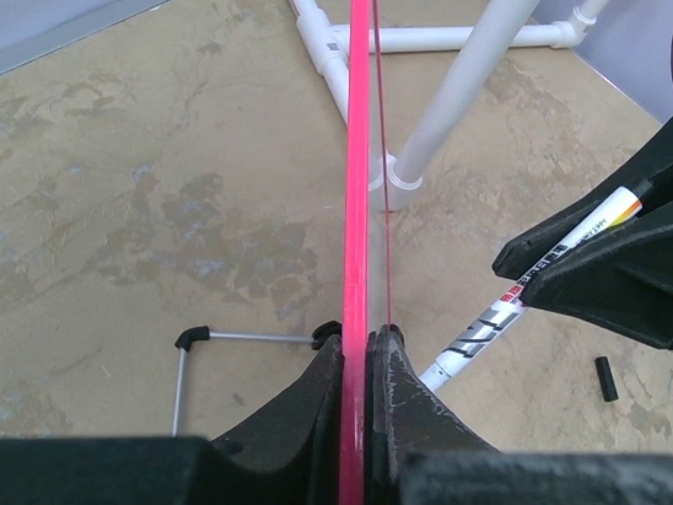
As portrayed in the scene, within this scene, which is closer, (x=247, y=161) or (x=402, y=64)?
(x=247, y=161)

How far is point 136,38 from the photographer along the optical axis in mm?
521

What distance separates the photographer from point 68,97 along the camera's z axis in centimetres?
47.3

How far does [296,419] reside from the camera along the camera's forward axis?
0.282ft

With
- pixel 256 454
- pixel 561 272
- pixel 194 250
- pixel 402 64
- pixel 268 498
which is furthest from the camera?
pixel 402 64

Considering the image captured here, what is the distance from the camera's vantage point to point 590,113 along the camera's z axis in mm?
642

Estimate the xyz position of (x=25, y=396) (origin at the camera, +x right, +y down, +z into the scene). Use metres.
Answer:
(-0.200, 0.093, 0.362)

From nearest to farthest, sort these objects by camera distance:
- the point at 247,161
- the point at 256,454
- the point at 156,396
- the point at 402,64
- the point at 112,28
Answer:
the point at 256,454
the point at 156,396
the point at 247,161
the point at 112,28
the point at 402,64

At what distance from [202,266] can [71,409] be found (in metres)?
0.132

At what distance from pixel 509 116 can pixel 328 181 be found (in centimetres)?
25.2

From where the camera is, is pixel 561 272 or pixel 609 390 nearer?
pixel 561 272

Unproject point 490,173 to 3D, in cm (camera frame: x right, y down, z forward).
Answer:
(16.6, -8.4, 55.2)

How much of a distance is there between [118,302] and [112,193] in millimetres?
94

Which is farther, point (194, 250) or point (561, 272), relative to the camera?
point (194, 250)

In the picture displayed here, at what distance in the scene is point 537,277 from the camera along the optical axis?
6.73 inches

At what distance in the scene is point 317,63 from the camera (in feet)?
1.764

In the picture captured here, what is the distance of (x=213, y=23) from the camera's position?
0.553 meters

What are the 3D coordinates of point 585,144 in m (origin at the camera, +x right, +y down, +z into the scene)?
(0.303, -0.132, 0.613)

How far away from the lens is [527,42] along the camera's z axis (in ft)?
2.154

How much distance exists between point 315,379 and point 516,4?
27.7cm

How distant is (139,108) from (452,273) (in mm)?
316

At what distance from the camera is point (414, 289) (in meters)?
0.466

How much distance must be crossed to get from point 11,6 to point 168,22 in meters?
0.127
